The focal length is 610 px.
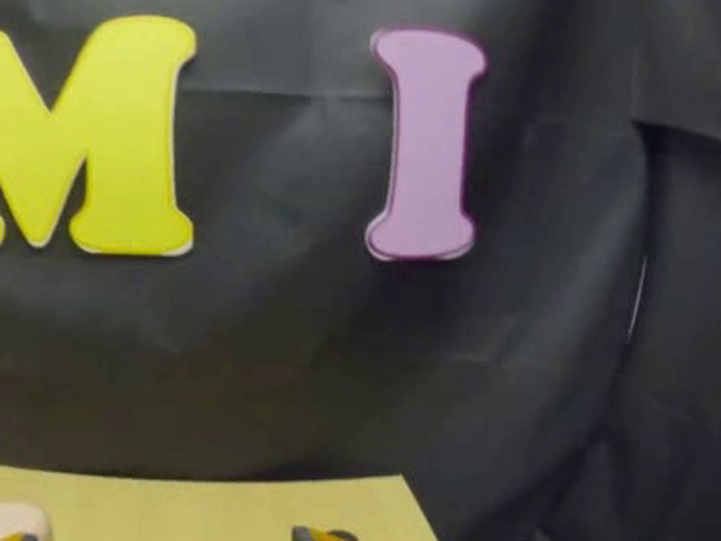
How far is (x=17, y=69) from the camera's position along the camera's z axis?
63.5 cm

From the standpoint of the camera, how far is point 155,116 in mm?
687

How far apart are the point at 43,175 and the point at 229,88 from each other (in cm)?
26.1

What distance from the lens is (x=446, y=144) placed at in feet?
2.54

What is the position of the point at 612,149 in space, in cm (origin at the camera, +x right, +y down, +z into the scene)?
(40.2, -21.0, 87.7)

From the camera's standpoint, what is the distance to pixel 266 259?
0.75 metres

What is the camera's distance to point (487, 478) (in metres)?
0.95

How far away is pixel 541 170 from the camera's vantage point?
33.21 inches

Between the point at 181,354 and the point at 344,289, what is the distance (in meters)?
0.23

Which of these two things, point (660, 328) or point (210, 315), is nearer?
point (210, 315)

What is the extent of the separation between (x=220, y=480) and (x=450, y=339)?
0.41m

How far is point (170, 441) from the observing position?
2.638ft

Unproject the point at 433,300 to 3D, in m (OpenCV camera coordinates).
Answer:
(0.103, 0.043, 0.837)

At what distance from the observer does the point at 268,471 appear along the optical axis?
0.85 m

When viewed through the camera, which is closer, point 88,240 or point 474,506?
point 88,240

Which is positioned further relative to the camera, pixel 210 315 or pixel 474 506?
pixel 474 506

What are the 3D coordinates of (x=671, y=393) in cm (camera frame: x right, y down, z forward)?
(55.2, 20.7, 93.0)

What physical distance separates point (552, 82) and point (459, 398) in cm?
53.1

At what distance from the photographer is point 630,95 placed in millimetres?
865

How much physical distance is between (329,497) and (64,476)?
395mm

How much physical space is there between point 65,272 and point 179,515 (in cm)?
40.2
